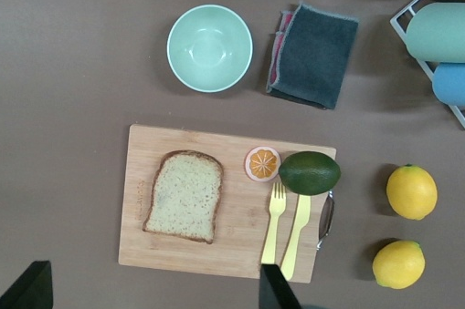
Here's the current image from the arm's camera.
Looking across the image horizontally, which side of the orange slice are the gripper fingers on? left
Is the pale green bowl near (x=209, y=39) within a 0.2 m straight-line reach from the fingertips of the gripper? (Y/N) N.
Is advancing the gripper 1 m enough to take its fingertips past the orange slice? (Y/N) Y.
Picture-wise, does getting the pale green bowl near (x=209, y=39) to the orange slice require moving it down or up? down
